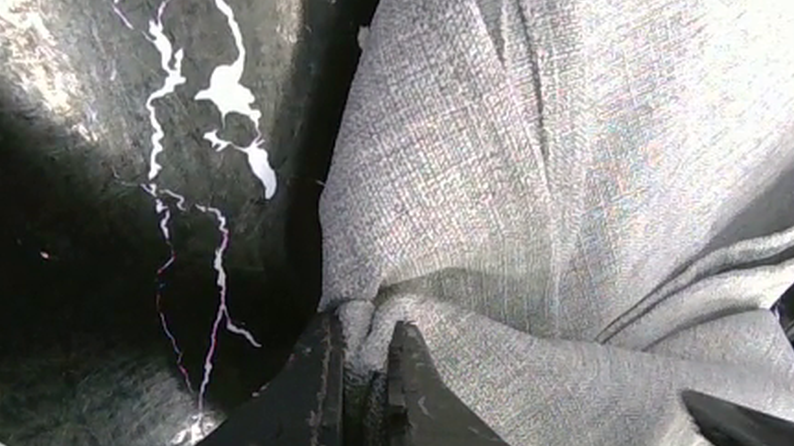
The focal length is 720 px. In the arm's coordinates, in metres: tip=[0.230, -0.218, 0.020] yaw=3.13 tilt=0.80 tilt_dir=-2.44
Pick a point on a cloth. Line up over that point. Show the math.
Cloth: at (597, 152)
Spot straight below the gripper: (373, 335)
Error right in the picture ≈ 0.083 m
Error up in the picture ≈ 0.025 m
Picture right, in the arm's axes = (cos(yaw), sin(yaw)) = (cos(3.13), sin(3.13)) = (-1.000, 0.012)
Picture up, in the arm's axes = (-sin(yaw), cos(yaw)) = (-0.012, -1.000)
Move = error right × picture right + error up × picture up = 0.083 × (-1.000, 0.012) + 0.025 × (-0.012, -1.000) = (-0.083, -0.024) m
Target = tip + move = (0.230, -0.218) + (-0.083, -0.024) = (0.147, -0.242) m
Distance to move = √((-0.083)² + (-0.024)²) = 0.086 m
Lined up before the move (within 0.02 m)? 0.086 ≥ 0.02, so no
